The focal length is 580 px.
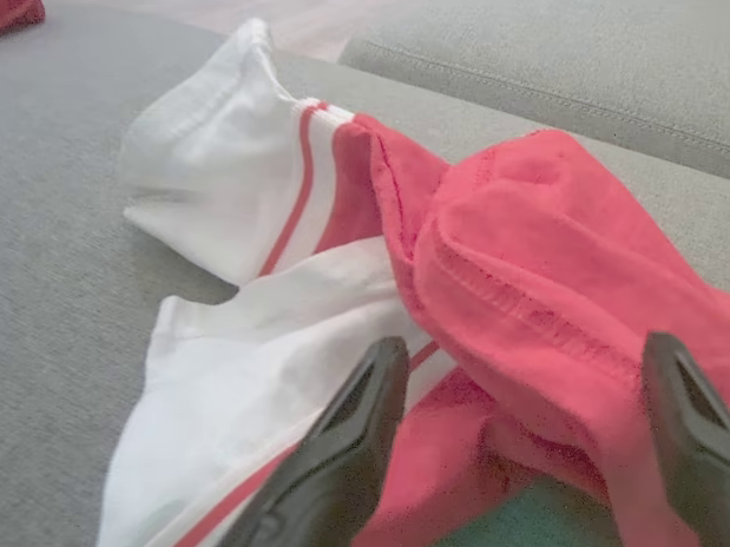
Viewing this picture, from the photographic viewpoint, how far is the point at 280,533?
7.3cm

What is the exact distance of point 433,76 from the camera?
1.943 feet

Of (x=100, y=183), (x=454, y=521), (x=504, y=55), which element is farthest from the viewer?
(x=504, y=55)

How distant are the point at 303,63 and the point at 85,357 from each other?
306 millimetres

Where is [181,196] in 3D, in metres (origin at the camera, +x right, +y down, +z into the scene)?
(-0.067, -0.029, 0.245)

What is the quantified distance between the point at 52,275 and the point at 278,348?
0.140 m

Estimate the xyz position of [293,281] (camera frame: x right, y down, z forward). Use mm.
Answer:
(-22, 3, 203)

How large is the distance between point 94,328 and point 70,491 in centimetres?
6.8

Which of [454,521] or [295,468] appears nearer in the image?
[295,468]

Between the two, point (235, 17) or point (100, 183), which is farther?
point (235, 17)

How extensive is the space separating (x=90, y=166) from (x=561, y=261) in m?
0.280

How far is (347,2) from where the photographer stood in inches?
71.56

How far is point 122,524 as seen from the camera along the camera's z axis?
155 mm

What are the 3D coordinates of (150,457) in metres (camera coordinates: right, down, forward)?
(-0.055, 0.049, 0.168)

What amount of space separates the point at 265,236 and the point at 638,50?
0.504 m

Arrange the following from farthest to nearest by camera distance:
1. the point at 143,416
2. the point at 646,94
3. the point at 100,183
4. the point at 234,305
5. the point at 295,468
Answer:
the point at 646,94
the point at 100,183
the point at 234,305
the point at 143,416
the point at 295,468

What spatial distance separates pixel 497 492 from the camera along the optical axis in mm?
162

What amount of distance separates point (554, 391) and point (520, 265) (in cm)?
3.6

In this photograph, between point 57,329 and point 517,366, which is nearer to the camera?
point 517,366

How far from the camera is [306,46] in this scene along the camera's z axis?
1.531m

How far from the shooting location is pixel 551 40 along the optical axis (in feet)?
1.898

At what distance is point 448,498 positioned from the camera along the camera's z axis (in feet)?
0.485

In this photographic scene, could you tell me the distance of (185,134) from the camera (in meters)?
0.231
